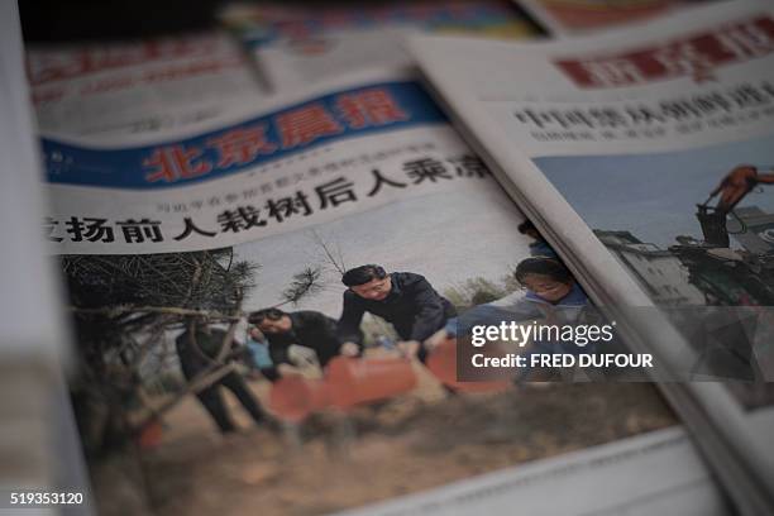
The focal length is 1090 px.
Please report the distance between the lens and the newspaper front page seen at [278, 300].
23.6 in.
